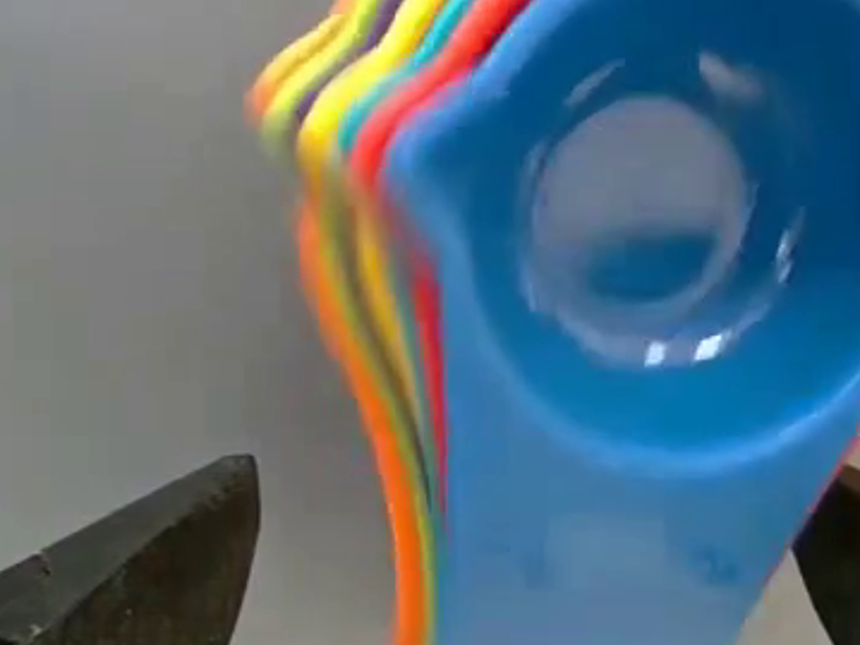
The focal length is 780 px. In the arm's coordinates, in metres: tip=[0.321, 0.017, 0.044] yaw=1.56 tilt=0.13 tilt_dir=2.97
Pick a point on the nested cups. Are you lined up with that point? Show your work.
Nested cups: at (664, 300)
Where the gripper would land: (542, 502)
Error right in the image ≈ 0.020 m
Error up in the image ≈ 0.026 m
Image right, in the arm's axes = (cos(yaw), sin(yaw)) = (cos(1.56), sin(1.56)) = (0.011, 1.000)
Image up, in the arm's axes = (-sin(yaw), cos(yaw)) = (-1.000, 0.011)
Move = error right · image right + error up · image up = 0.020 · (0.011, 1.000) + 0.026 · (-1.000, 0.011) = (-0.026, 0.020) m
Target = tip + move = (0.321, 0.017) + (-0.026, 0.020) = (0.295, 0.037) m
Length of the move = √((-0.026)² + 0.020²) = 0.033 m
Lined up (within 0.02 m)? 0.033 ≥ 0.02, so no
